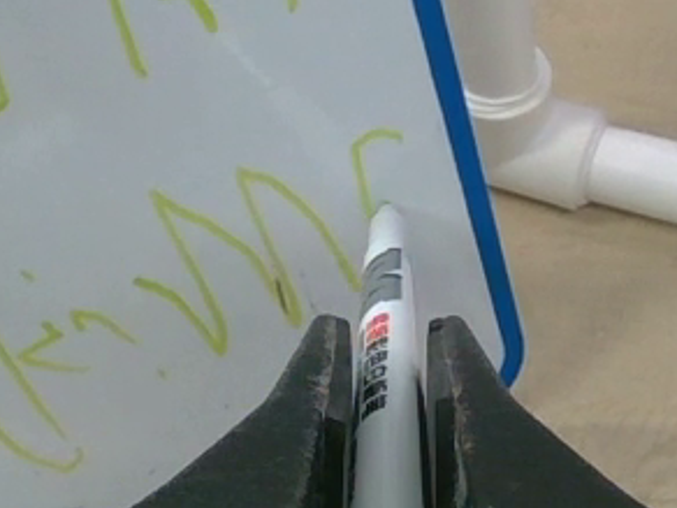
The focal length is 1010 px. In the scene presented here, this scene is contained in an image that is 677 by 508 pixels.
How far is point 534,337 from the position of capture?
0.31 meters

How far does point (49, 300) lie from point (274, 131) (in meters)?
0.06

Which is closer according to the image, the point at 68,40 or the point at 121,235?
the point at 68,40

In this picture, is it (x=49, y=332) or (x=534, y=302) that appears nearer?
(x=49, y=332)

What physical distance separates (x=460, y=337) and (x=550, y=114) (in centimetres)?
18.2

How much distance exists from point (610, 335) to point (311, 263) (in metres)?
0.12

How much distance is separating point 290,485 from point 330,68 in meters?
0.13

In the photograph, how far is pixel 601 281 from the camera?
12.35 inches

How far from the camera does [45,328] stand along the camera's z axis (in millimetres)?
220

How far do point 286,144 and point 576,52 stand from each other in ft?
0.63

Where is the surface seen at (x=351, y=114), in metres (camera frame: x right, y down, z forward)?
(0.003, -0.030, 0.214)

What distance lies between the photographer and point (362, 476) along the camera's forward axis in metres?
0.12

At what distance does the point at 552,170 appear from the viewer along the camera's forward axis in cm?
30.9

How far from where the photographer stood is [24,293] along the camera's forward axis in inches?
8.41

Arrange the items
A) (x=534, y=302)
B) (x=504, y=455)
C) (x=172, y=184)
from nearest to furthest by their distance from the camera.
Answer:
(x=504, y=455) → (x=172, y=184) → (x=534, y=302)

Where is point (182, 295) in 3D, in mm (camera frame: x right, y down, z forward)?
(-34, 9, 225)

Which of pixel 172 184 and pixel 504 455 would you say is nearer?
pixel 504 455

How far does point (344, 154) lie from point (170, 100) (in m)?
0.04

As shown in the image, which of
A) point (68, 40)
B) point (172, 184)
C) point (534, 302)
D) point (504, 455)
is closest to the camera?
point (504, 455)

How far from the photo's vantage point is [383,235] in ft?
0.69

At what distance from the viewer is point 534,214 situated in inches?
13.03

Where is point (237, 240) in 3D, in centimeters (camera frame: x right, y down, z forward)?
(-2.2, -0.3, 22.1)

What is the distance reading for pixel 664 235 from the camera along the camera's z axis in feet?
1.04
